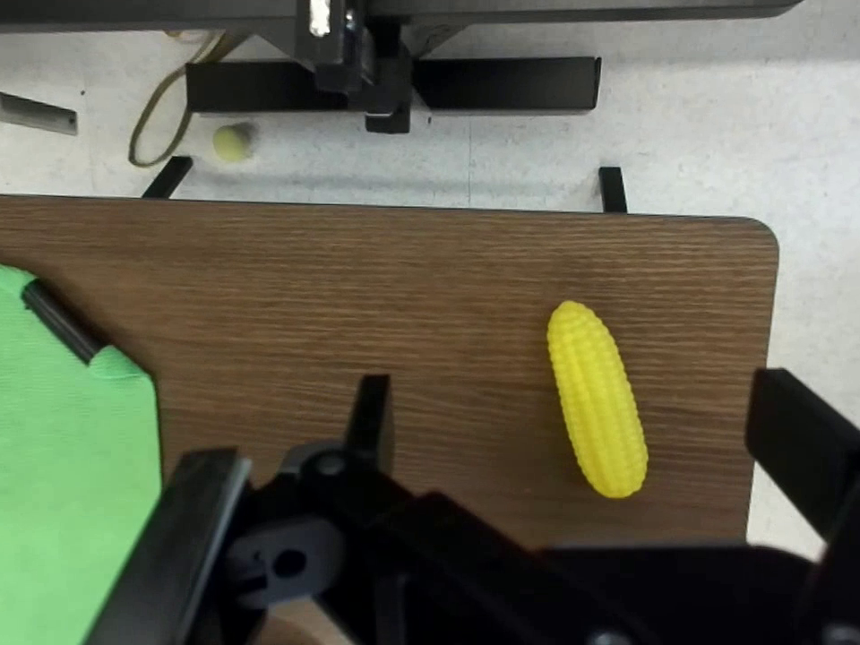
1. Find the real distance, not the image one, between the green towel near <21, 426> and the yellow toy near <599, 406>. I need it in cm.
About 29.7 cm.
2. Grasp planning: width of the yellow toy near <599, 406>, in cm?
About 3.2 cm.
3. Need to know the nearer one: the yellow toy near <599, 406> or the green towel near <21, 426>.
The yellow toy.
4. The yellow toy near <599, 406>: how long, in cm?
About 9.6 cm.
